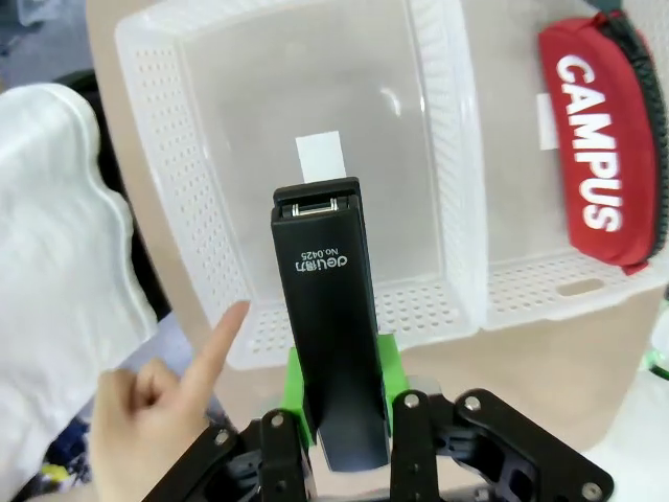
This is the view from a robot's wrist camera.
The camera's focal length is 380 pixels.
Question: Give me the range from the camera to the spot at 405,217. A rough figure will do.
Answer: 32 cm.

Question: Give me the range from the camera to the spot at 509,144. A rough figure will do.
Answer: 29 cm.

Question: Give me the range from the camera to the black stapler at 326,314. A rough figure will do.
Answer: 12 cm.

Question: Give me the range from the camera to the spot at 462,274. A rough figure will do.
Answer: 30 cm.

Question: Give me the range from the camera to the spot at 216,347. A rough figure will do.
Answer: 23 cm.

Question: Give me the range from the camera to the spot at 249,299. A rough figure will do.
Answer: 36 cm.

